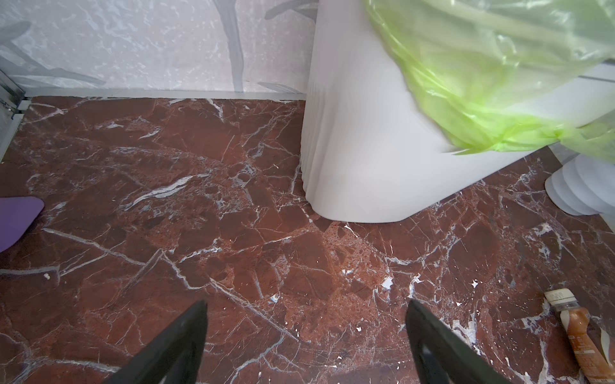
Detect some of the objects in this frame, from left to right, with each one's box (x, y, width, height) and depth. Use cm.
white ribbed plastic object: [301, 0, 314, 222], 18.6 cm
green plastic bag: [364, 0, 251, 163], 10.0 cm

